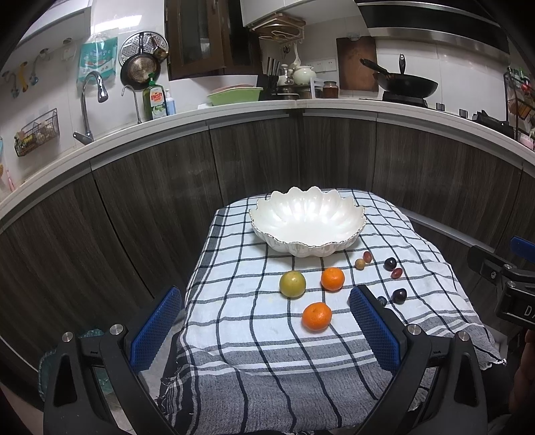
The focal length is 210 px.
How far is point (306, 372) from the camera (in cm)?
23.6
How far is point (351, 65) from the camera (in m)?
0.891
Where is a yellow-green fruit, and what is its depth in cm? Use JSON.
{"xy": [292, 284], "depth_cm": 33.9}
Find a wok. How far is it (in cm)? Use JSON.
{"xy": [402, 83], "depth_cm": 54.0}
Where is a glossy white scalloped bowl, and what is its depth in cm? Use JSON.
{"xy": [316, 222], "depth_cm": 54.9}
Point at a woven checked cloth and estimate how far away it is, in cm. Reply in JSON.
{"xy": [244, 367], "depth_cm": 25.1}
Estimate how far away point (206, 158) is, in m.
0.646
